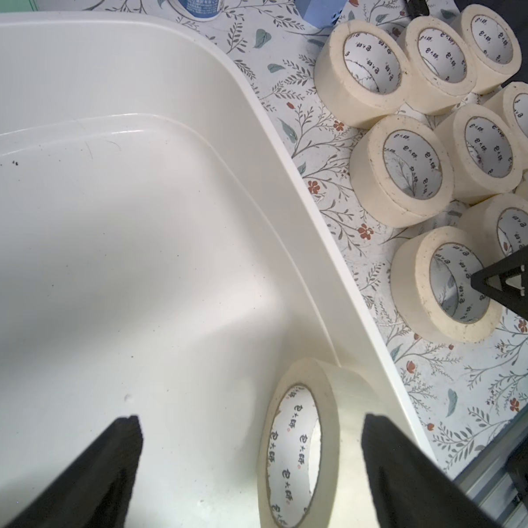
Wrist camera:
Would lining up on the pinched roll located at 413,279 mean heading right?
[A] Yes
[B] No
A
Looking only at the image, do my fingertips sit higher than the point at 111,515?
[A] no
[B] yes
B
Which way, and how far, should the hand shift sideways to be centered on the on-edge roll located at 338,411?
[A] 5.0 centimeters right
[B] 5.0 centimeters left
A
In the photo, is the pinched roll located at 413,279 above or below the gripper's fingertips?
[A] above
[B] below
A
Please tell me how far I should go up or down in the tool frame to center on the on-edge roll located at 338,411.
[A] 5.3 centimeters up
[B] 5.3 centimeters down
B
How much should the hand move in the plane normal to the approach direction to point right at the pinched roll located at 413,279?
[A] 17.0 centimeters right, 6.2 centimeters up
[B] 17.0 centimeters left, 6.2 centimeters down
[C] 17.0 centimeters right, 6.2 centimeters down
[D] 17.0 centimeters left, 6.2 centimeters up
C
